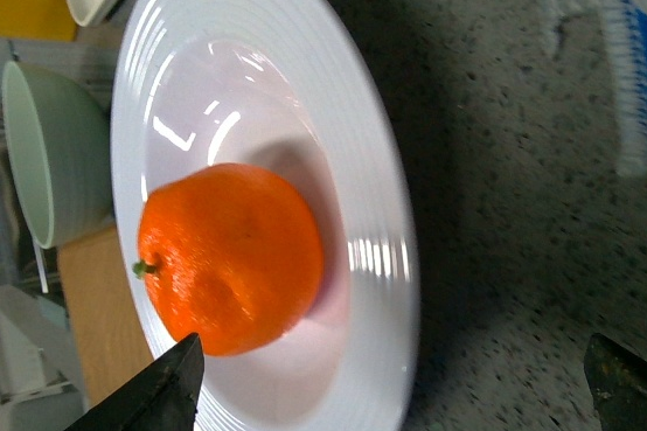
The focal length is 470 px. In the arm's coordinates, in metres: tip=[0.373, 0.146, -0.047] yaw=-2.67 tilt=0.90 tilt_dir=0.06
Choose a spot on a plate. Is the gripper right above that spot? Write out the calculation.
Plate: pixel (241, 69)
Spot straight below the gripper: (511, 297)
Error right in the image ≈ -0.105 m
Error up in the image ≈ 0.070 m
Image right, in the arm's axes = (cos(yaw), sin(yaw)) = (cos(-2.67), sin(-2.67)) = (-0.891, -0.454)
Image up, in the arm's axes = (-sin(yaw), cos(yaw)) = (0.454, -0.891)
Move = error right * image right + error up * image up = -0.105 * (-0.891, -0.454) + 0.070 * (0.454, -0.891) = (0.125, -0.015) m
Target = tip + move = (0.373, 0.146) + (0.125, -0.015) = (0.498, 0.131) m
Length of the move = sqrt(0.125^2 + (-0.015)^2) = 0.126 m
Lined up (within 0.02 m)? 0.126 >= 0.02, so no
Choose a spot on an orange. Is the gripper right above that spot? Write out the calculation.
Orange: pixel (230, 268)
Spot straight below the gripper: (511, 297)
Error right in the image ≈ -0.067 m
Error up in the image ≈ 0.004 m
Image right, in the arm's axes = (cos(yaw), sin(yaw)) = (cos(-2.67), sin(-2.67)) = (-0.891, -0.454)
Image up, in the arm's axes = (-sin(yaw), cos(yaw)) = (0.454, -0.891)
Move = error right * image right + error up * image up = -0.067 * (-0.891, -0.454) + 0.004 * (0.454, -0.891) = (0.062, 0.027) m
Target = tip + move = (0.373, 0.146) + (0.062, 0.027) = (0.435, 0.173) m
Length of the move = sqrt(0.062^2 + 0.027^2) = 0.068 m
Lined up (within 0.02 m)? 0.068 >= 0.02, so no
